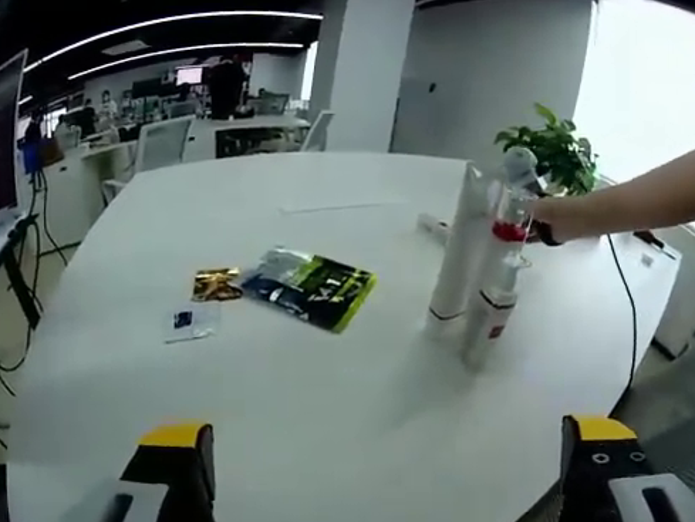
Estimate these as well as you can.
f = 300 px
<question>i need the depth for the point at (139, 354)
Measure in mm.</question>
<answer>~247 millimeters</answer>
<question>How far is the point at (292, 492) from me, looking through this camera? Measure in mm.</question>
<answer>~160 millimeters</answer>
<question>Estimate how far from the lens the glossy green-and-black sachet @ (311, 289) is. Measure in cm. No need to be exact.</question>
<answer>~36 centimeters</answer>
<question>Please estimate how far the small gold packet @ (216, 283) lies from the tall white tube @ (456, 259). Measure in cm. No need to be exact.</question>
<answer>~29 centimeters</answer>
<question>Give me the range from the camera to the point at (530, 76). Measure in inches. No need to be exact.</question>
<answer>~79 inches</answer>
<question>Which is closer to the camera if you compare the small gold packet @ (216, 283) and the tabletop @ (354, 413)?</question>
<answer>the tabletop</answer>
